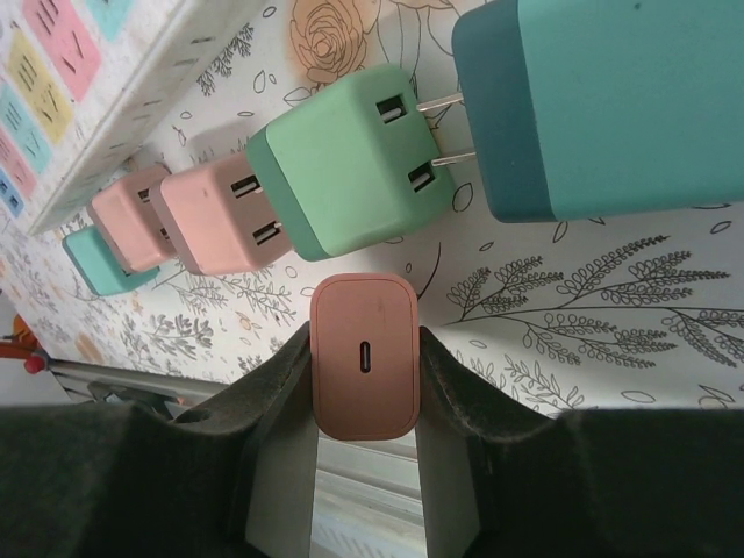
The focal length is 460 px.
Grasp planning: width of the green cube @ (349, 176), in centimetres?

4.9 centimetres.

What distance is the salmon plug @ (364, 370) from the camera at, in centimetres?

11.6 centimetres.

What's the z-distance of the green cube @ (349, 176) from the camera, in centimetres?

11.1 centimetres.

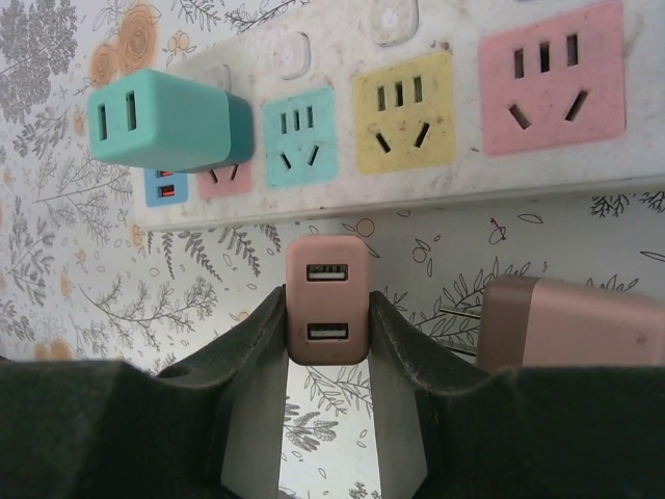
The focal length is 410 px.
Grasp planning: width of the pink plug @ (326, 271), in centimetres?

2.5 centimetres.

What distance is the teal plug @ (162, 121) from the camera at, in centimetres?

13.0 centimetres.

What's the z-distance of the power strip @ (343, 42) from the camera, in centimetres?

14.0 centimetres.

